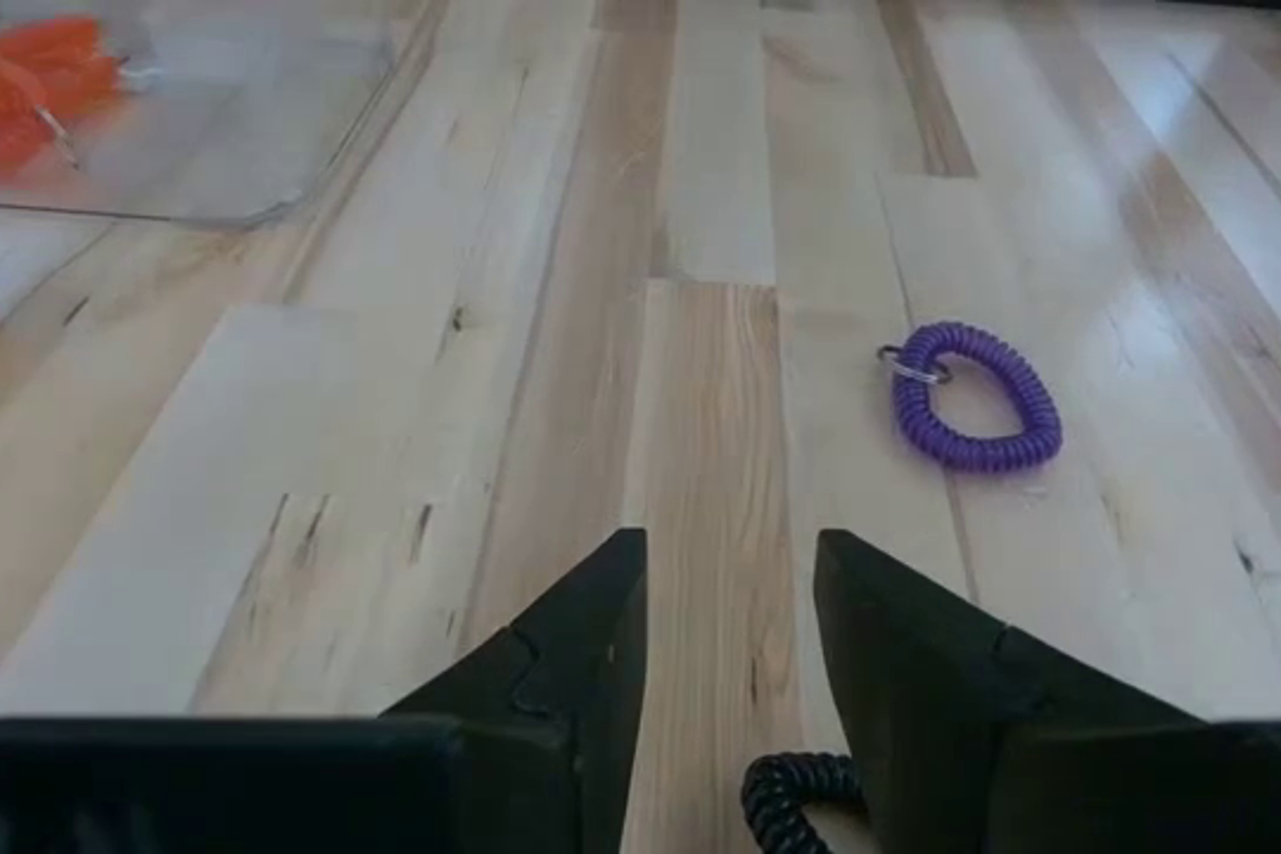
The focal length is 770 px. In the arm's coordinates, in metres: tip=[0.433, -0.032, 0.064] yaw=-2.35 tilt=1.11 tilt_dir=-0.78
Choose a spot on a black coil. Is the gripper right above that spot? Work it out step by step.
Black coil: pixel (802, 795)
Going straight down, the gripper lands at: (713, 757)
Gap right in the picture: about 0.017 m
Gap up in the picture: about -0.010 m
Picture right, in the arm's axes = (cos(yaw), sin(yaw)) = (cos(-2.35), sin(-2.35)) = (-0.703, -0.711)
Picture up, in the arm's axes = (-sin(yaw), cos(yaw)) = (0.711, -0.703)
Move = gap right * picture right + gap up * picture up = 0.017 * (-0.703, -0.711) + (-0.010) * (0.711, -0.703) = (-0.019, -0.005) m
Goal = tip + move = (0.433, -0.032) + (-0.019, -0.005) = (0.414, -0.037) m
Length of the move = sqrt((-0.019)^2 + (-0.005)^2) = 0.01965 m
Lined up (within 0.02 m)? 0.01965 < 0.02, so yes
